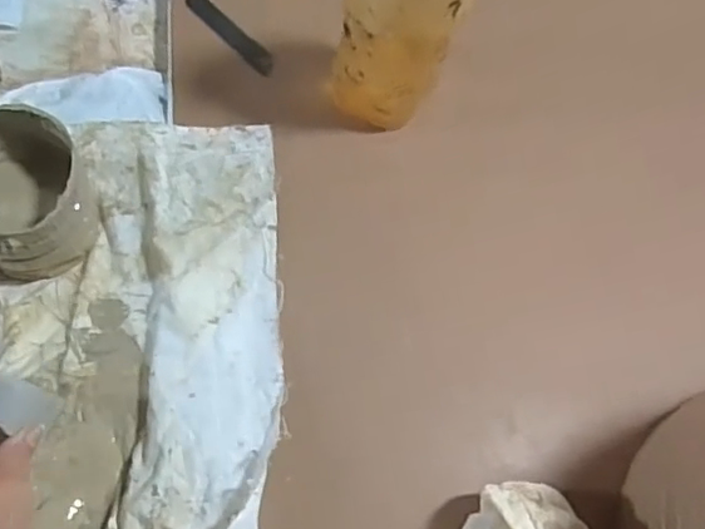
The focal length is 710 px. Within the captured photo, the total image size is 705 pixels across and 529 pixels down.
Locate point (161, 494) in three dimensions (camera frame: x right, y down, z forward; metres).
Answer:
(-0.115, 0.139, 0.399)

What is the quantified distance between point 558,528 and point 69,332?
1.033ft

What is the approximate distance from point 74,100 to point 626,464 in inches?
17.91

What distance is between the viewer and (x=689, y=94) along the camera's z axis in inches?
22.28

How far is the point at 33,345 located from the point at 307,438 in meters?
0.19

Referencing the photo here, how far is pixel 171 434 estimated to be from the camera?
0.42m

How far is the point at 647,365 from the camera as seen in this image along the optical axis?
0.49 metres

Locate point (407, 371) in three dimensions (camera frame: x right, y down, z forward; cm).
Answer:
(3.3, 7.3, 47.7)

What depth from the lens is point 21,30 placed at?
1.806 ft

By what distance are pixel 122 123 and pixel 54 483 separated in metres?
0.26

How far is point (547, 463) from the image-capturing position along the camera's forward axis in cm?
45.7

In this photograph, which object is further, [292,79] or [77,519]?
[292,79]

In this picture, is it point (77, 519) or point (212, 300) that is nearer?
point (77, 519)

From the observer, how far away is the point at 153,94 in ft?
1.75

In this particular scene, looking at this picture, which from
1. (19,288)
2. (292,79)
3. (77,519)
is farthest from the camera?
(292,79)

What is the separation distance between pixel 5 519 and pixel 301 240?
260mm

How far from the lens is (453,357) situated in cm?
49.0

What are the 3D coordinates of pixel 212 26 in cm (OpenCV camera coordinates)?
(-10.9, -17.7, 54.9)

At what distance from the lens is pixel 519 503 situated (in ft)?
1.24

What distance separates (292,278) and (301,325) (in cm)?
3.3

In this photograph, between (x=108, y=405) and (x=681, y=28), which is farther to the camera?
(x=681, y=28)

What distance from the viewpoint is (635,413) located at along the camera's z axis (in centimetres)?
47.4

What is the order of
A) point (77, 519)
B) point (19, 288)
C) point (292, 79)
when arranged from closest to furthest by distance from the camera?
point (77, 519) < point (19, 288) < point (292, 79)
